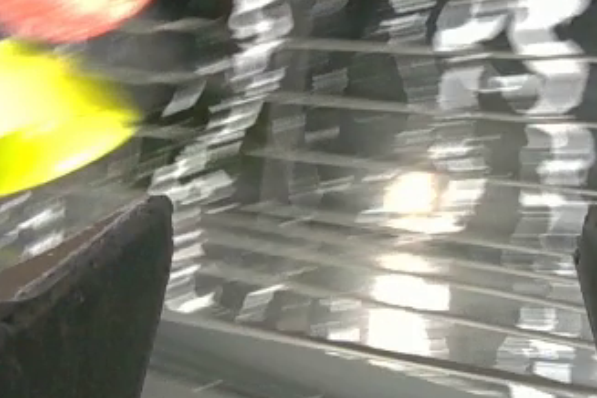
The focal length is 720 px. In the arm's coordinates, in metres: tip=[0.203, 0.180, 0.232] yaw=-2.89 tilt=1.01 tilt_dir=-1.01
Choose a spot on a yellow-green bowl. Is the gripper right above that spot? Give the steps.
Yellow-green bowl: at (13, 117)
Going straight down, the gripper lands at: (571, 190)
Offset right in the image ≈ -0.244 m
Offset up in the image ≈ 0.037 m
Image right, in the arm's axes = (cos(yaw), sin(yaw)) = (cos(-2.89), sin(-2.89)) = (-0.969, -0.249)
Image up, in the arm's axes = (-sin(yaw), cos(yaw)) = (0.249, -0.969)
Move = offset right × image right + offset up × image up = -0.244 × (-0.969, -0.249) + 0.037 × (0.249, -0.969) = (0.246, 0.025) m
Goal = tip + move = (0.203, 0.180) + (0.246, 0.025) = (0.449, 0.205) m
Length of the move = √(0.246² + 0.025²) = 0.247 m
Lined up (within 0.02 m)? 0.247 ≥ 0.02, so no
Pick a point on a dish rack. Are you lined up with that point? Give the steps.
Dish rack: at (444, 26)
Going straight down, the gripper lands at: (571, 190)
Offset right in the image ≈ -0.063 m
Offset up in the image ≈ 0.085 m
Image right, in the arm's axes = (cos(yaw), sin(yaw)) = (cos(-2.89), sin(-2.89)) = (-0.969, -0.249)
Image up, in the arm's axes = (-sin(yaw), cos(yaw)) = (0.249, -0.969)
Move = offset right × image right + offset up × image up = -0.063 × (-0.969, -0.249) + 0.085 × (0.249, -0.969) = (0.082, -0.067) m
Goal = tip + move = (0.203, 0.180) + (0.082, -0.067) = (0.285, 0.113) m
Length of the move = √(0.082² + (-0.067)²) = 0.106 m
Lined up (within 0.02 m)? 0.106 ≥ 0.02, so no
